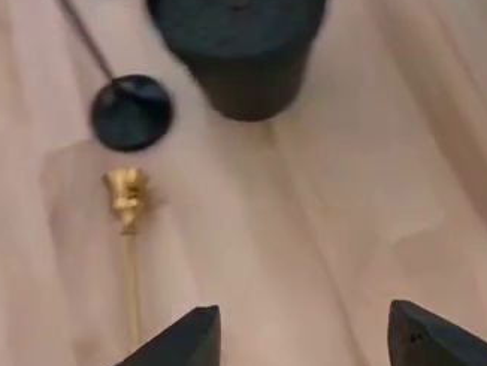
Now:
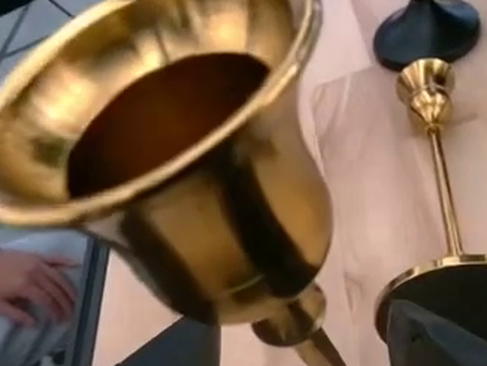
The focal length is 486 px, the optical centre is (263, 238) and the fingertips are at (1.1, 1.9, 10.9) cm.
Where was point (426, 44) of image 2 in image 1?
[131, 132]
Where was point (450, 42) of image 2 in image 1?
[150, 126]
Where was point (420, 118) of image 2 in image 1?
[119, 220]
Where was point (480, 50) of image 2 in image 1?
[172, 134]
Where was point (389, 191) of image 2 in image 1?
[104, 274]
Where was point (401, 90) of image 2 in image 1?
[107, 186]
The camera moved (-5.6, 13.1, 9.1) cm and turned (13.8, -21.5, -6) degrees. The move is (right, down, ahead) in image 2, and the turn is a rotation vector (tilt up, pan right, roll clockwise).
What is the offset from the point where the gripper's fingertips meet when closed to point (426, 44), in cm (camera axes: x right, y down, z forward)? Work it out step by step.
Same point in image 1: (131, 132)
Lens distortion: small
Without the rotation = (131, 132) rotated by (-13.8, 21.5, 6) degrees = (323, 250)
Parallax in y = 250 - 44 = 206 px
Pixels from centre = 250 - 238 = 12 px
Depth = (focal length * move down - pixels from centre * move ahead) / parallax = (486 * 13.1 - 12 * 9.1) / 206 = (6366.6 - 109.2) / 206 = 6257.4 / 206 = 30.4 cm
Right of the camera ~ 10.3 cm
Down from the camera ~ -12.3 cm
From the fingertips = (right, down, depth) - fingertips = (10.3, -12.3, 30.4) - (1.1, 1.9, 10.9) = (9.2, -14.2, 19.5) cm
Between the fingers? no
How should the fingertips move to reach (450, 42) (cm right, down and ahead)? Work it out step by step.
Same point in image 1: (150, 126)
Lens distortion: small
Without the rotation = (150, 126) rotated by (-13.8, 21.5, 6) degrees = (342, 245)
Parallax in y = 245 - 42 = 203 px
Pixels from centre = 245 - 238 = 7 px
Depth = (focal length * move down - pixels from centre * move ahead) / parallax = (486 * 13.1 - 7 * 9.1) / 203 = (6366.6 - 63.7) / 203 = 6302.9 / 203 = 31.0 cm
Right of the camera ~ 12.1 cm
Down from the camera ~ -12.7 cm
From the fingertips = (right, down, depth) - fingertips = (12.1, -12.7, 31.0) - (1.1, 1.9, 10.9) = (11.0, -14.6, 20.1) cm
Between the fingers? no
